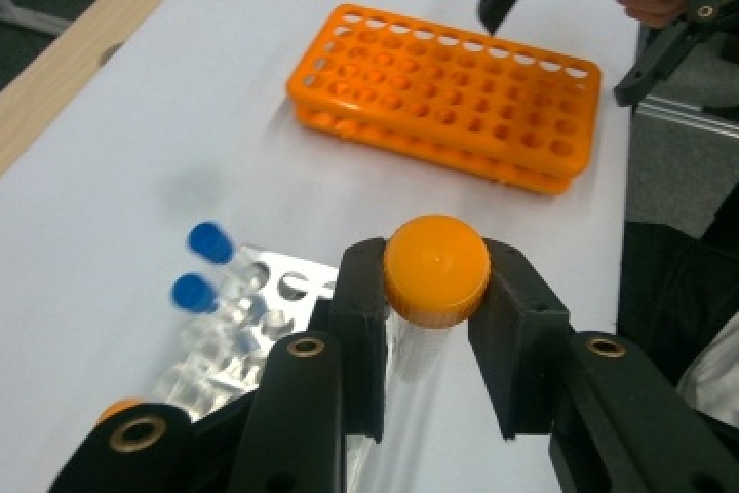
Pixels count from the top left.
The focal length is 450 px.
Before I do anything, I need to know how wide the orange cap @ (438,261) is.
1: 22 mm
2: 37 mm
1: 22 mm
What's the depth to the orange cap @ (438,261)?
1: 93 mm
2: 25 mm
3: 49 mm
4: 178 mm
1: 93 mm
